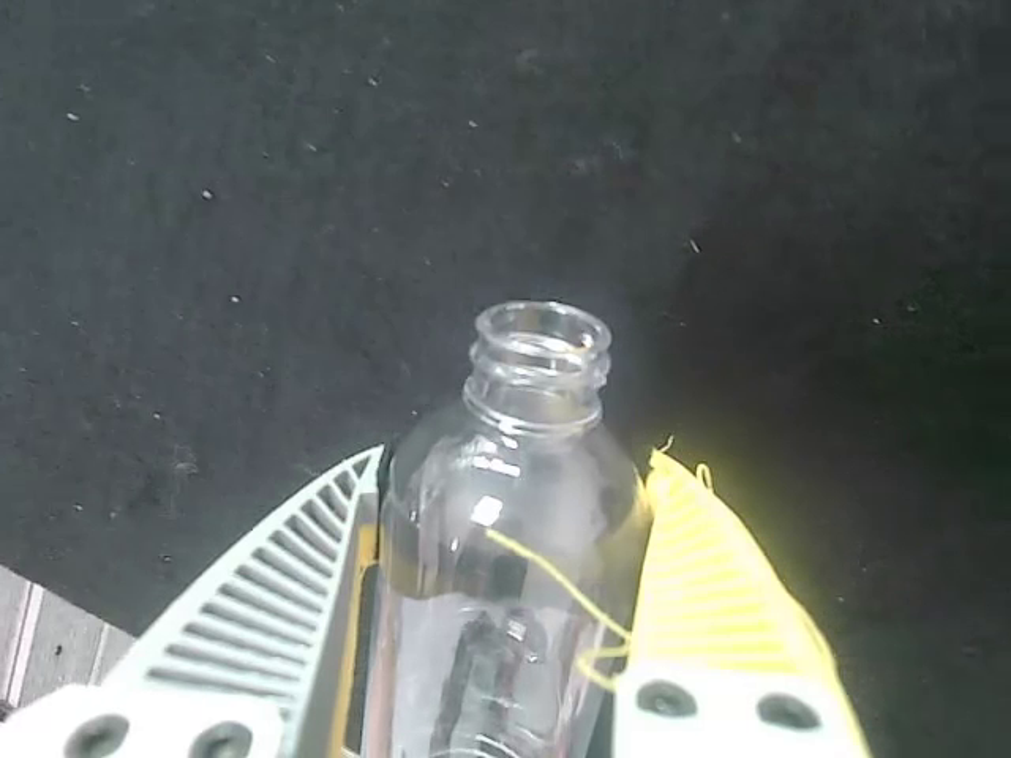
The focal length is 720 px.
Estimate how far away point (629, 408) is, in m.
0.182
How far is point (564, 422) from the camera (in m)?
0.112
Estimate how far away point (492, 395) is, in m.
0.113
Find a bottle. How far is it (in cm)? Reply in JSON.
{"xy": [479, 632], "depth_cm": 10.9}
